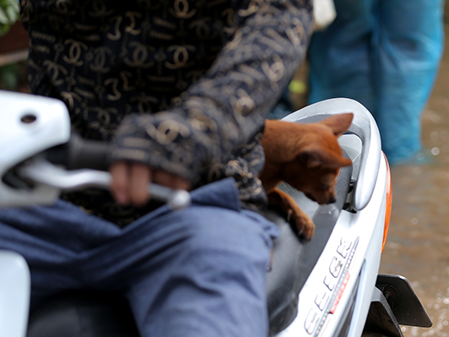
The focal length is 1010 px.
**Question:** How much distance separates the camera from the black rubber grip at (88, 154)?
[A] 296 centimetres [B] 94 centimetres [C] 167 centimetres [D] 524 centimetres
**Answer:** [B] 94 centimetres

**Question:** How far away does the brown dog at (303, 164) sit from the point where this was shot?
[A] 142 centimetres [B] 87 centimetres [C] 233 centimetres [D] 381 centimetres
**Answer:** [A] 142 centimetres

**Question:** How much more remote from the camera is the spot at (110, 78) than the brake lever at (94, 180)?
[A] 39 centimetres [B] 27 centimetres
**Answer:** [B] 27 centimetres

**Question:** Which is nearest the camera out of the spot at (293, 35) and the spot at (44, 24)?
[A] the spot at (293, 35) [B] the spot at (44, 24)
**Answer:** [A] the spot at (293, 35)

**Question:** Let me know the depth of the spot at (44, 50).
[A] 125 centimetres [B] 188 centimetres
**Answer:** [A] 125 centimetres

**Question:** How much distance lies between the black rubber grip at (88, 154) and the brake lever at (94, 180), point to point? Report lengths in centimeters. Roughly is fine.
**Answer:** 4 centimetres

